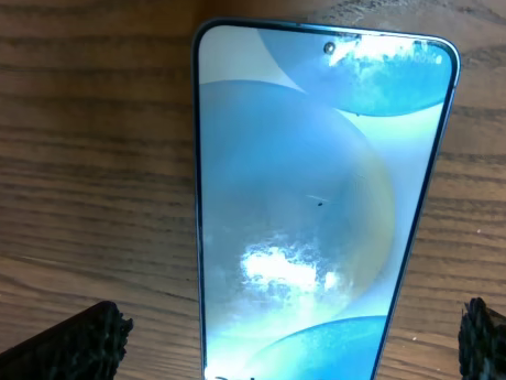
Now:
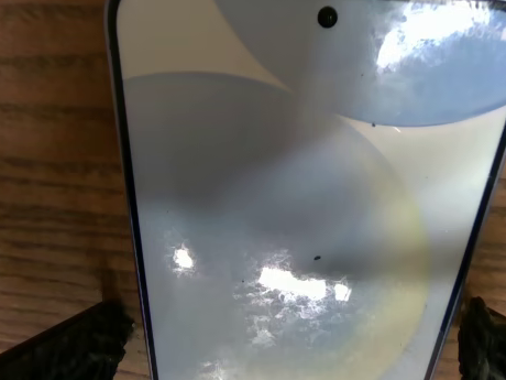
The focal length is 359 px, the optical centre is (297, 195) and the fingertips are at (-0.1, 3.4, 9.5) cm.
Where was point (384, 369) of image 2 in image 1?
[365, 287]
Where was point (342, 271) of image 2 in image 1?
[337, 214]
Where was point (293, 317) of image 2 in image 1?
[302, 248]
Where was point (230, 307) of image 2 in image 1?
[258, 241]
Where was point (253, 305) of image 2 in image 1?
[275, 239]
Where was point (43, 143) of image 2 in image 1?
[134, 126]
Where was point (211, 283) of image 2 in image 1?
[246, 223]
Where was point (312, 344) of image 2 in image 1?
[315, 268]
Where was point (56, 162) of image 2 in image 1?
[142, 140]
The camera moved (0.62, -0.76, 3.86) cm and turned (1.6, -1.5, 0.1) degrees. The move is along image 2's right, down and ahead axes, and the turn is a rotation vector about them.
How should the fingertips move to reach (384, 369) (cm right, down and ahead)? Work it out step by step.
Same point in image 1: (365, 287)
Lens distortion: small
Corrected for the turn = (365, 287) rotated by (-1.6, 1.5, -0.1) degrees = (376, 298)
Shift in y = 298 - 369 = -71 px
Pixels from centre = 298 - 195 = 103 px
Depth = (focal length * move down - pixels from centre * move ahead) / shift = (359 * (-0.76) - 103 * 3.86) / (-71) = (-272.84 - 397.58) / (-71) = -670.42 / (-71) = 9.4 cm
Right of the camera = (x - centre x) * depth / focal length = (384 - 297) * 9.4 / 359 = 2.3 cm
Down from the camera = (y - centre y) * depth / focal length = (369 - 195) * 9.4 / 359 = 4.6 cm
From the fingertips = (right, down, depth) - fingertips = (2.3, 4.6, 9.4) - (-0.1, 3.4, 9.5) = (2.4, 1.2, -0.1) cm
Between the fingers? maybe
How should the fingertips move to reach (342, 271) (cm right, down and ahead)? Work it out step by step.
Same point in image 1: (337, 214)
Lens distortion: small
Corrected for the turn = (337, 214) rotated by (-1.6, 1.5, -0.1) degrees = (347, 224)
Shift in y = 224 - 271 = -47 px
Pixels from centre = 224 - 195 = 29 px
Depth = (focal length * move down - pixels from centre * move ahead) / shift = (359 * (-0.76) - 29 * 3.86) / (-47) = (-272.84 - 111.94) / (-47) = -384.78 / (-47) = 8.2 cm
Right of the camera = (x - centre x) * depth / focal length = (342 - 297) * 8.2 / 359 = 1.0 cm
Down from the camera = (y - centre y) * depth / focal length = (271 - 195) * 8.2 / 359 = 1.7 cm
From the fingertips = (right, down, depth) - fingertips = (1.0, 1.7, 8.2) - (-0.1, 3.4, 9.5) = (1.1, -1.7, -1.3) cm
Between the fingers? no
